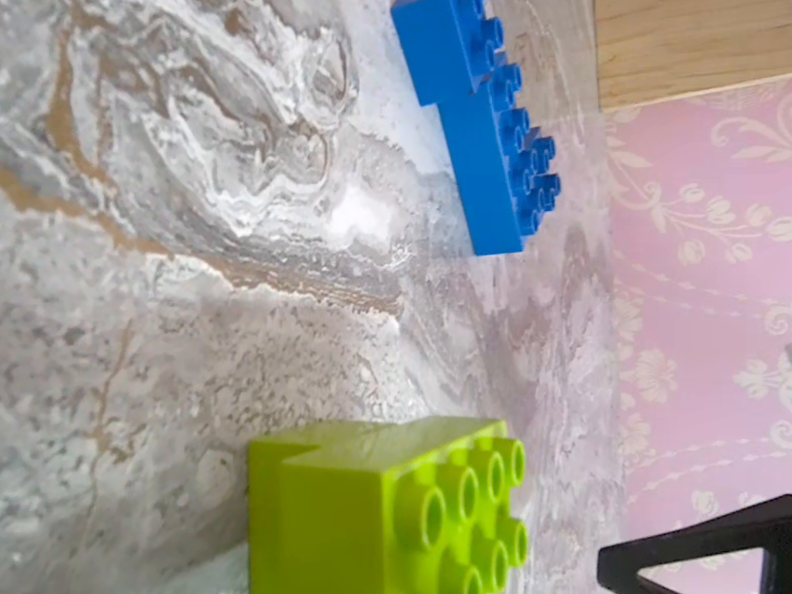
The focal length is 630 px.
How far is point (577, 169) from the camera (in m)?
0.458
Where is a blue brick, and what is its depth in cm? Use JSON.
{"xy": [451, 37], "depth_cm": 19.2}
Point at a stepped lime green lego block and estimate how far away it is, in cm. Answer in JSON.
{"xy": [389, 538], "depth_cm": 9.1}
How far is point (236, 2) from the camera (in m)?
0.130
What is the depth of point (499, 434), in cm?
13.7
